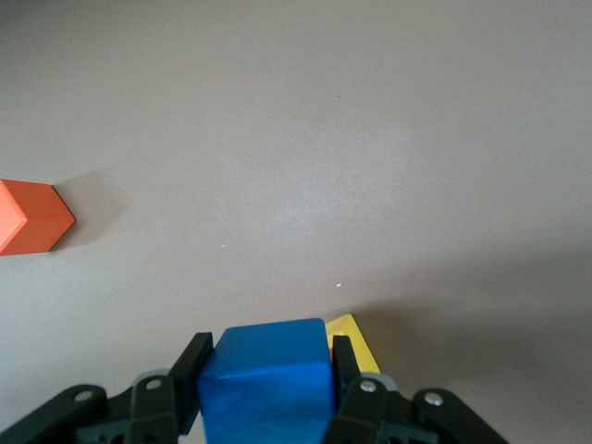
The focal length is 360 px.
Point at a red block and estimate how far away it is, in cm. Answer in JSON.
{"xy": [35, 217], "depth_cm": 30.8}
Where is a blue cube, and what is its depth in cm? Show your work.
Pixel: (265, 379)
Opposite edges: (198, 392), (331, 379)
Apparent span = sqrt((331 - 198)^2 + (392 - 379)^2) = 134 px
True span: about 4.7 cm
Depth = focal length * true span / apparent span = 360 * 4.7 / 134 = 12.6 cm
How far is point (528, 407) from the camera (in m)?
0.241
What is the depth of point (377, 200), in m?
0.269
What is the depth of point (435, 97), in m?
0.258
